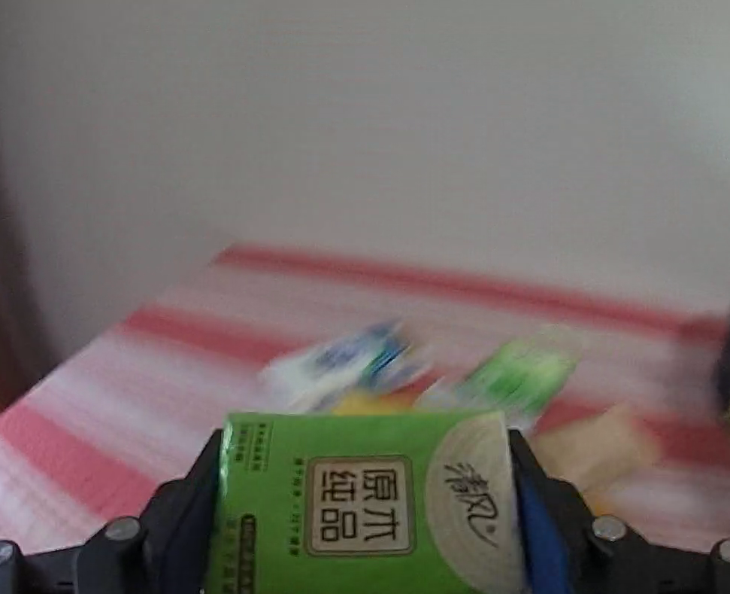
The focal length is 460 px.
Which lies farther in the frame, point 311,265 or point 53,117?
point 53,117

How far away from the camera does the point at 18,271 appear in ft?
3.152

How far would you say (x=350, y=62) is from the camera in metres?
0.462

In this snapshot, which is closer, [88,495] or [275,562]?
[275,562]

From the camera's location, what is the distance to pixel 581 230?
0.449 meters

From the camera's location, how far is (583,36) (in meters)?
0.358

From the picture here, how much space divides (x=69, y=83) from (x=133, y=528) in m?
0.850

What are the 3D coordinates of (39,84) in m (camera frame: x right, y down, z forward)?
(-0.629, -0.418, 0.661)

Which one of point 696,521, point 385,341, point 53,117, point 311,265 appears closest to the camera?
point 696,521

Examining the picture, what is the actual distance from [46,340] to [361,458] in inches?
50.43

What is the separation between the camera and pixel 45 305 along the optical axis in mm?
959

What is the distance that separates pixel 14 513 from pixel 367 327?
32.8 cm

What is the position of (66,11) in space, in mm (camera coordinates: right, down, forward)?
(-521, -505, 568)

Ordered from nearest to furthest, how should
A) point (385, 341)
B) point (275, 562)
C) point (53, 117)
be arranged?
1. point (275, 562)
2. point (385, 341)
3. point (53, 117)

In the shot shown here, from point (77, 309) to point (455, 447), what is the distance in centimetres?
104.4

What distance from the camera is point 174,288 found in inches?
19.69

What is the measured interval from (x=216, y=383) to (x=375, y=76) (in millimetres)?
350

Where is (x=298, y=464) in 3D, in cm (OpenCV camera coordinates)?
(-1.4, 3.5, 9.3)

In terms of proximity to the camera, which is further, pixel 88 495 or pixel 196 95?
pixel 196 95

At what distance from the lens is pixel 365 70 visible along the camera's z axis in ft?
1.509

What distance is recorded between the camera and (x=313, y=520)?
0.085 m

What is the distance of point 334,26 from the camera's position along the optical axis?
0.448 meters

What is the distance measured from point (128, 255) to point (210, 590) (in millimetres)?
785
